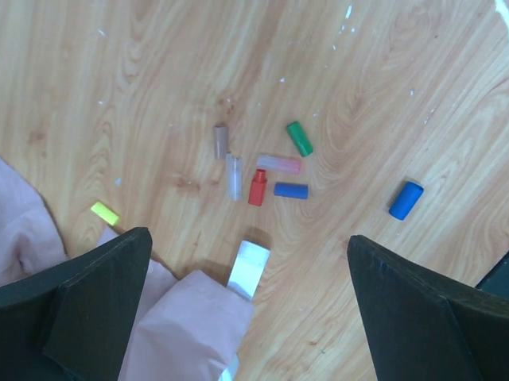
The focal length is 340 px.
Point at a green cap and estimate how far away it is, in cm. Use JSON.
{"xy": [295, 131], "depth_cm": 29.1}
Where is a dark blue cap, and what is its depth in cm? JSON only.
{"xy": [412, 190], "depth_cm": 28.0}
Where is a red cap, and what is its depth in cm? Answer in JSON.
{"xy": [258, 188], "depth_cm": 31.7}
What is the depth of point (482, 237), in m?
0.29
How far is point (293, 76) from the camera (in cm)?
28.5
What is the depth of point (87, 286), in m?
0.09
